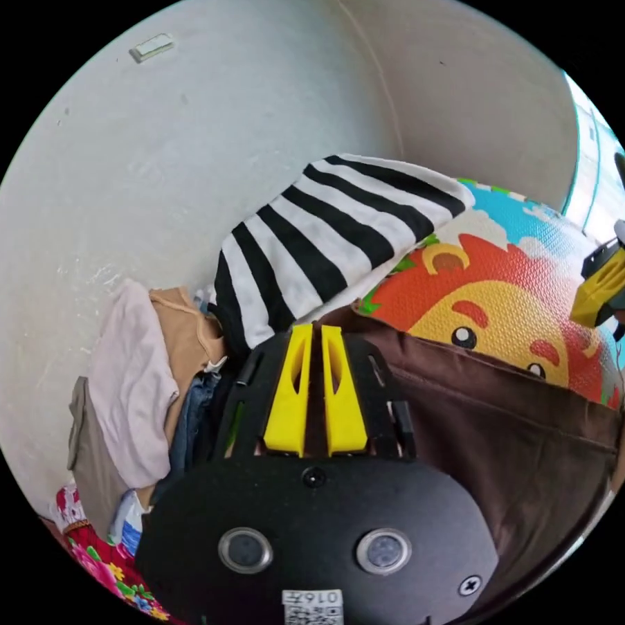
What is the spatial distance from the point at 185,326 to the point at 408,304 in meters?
0.31

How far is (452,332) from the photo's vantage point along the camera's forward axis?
0.19 m

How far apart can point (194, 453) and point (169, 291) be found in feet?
1.11

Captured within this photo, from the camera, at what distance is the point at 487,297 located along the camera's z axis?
0.18m

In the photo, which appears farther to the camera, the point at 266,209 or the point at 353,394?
the point at 266,209

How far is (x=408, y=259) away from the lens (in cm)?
26.7

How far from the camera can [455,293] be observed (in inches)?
8.25

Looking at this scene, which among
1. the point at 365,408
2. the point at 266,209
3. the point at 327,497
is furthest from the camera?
the point at 266,209

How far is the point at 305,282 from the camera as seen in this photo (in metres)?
0.21

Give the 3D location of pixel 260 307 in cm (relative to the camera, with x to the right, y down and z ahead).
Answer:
(-6.5, -0.6, 23.8)

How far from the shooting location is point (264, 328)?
214 millimetres

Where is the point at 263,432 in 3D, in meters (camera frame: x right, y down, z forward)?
(-0.018, 0.042, 0.060)

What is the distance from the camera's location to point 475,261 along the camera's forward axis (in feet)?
0.69

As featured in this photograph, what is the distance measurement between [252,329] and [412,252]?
9.97 inches

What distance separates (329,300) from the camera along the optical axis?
0.707ft

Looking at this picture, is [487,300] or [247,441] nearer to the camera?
[247,441]

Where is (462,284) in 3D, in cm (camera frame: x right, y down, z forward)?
(19.6, -4.0, 20.9)

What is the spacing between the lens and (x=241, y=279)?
28.7 cm

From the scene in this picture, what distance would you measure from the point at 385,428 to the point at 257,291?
0.23m

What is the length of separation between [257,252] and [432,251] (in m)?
0.28

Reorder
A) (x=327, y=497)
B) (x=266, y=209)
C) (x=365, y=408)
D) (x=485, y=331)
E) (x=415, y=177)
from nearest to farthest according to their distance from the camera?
(x=327, y=497) < (x=365, y=408) < (x=485, y=331) < (x=415, y=177) < (x=266, y=209)

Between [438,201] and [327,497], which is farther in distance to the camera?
[438,201]

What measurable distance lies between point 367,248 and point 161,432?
325 mm
